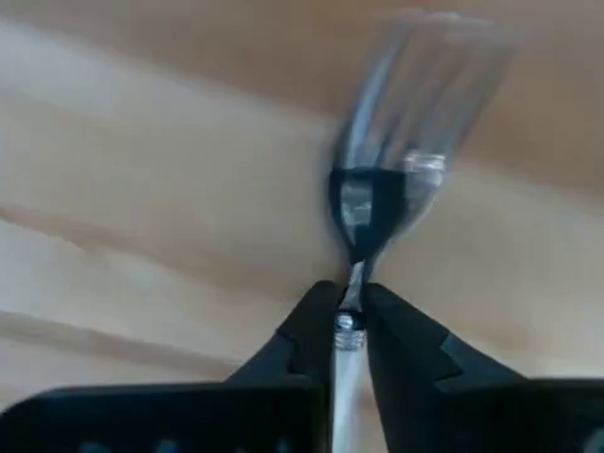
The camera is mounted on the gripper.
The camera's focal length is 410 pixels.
**Question:** Hey, which is nearer the camera, the spot at (136, 62) or the spot at (505, 347)?
**Answer:** the spot at (136, 62)

**Question:** Work out how far the tines @ (420, 111) is from the spot at (595, 258).
**Answer:** ~5.6 cm

**Question:** Along the viewing direction, how far away is the spot at (417, 112)?
**Answer:** ~7.6 cm

**Question:** How far away does the tines @ (420, 111) sit from the point where this was shot?
**Answer:** ~7.6 cm

**Question:** What is the depth value of the spot at (201, 42)?
**Answer:** ~7.1 cm

**Question:** Can you tell how far the spot at (63, 67) is from the camera?
**Answer:** ~7.6 cm

**Question:** Depth to the spot at (276, 248), please.
**Answer:** ~9.7 cm

